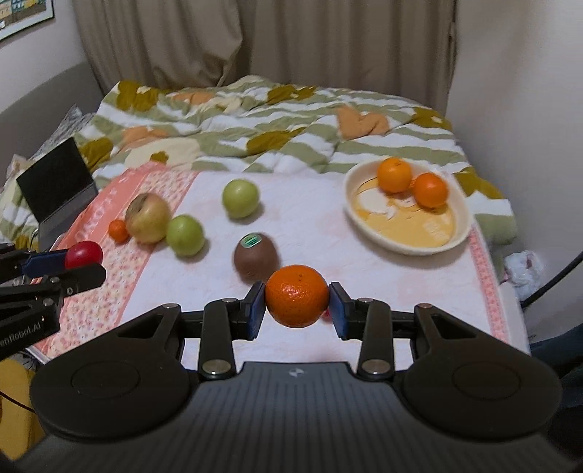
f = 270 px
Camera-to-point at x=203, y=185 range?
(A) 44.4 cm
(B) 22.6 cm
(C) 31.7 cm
(A)
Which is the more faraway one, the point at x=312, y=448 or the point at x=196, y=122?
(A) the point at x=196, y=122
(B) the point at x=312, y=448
(A)
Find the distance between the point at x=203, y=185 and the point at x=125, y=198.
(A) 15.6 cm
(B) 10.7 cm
(A)
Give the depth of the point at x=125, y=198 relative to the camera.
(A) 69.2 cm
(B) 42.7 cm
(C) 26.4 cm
(B)
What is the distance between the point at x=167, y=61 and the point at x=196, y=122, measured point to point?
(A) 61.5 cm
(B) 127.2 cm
(A)
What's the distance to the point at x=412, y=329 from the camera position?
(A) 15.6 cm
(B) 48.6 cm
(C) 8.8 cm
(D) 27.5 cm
(C)
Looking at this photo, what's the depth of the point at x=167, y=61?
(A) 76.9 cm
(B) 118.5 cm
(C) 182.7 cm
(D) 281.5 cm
(B)
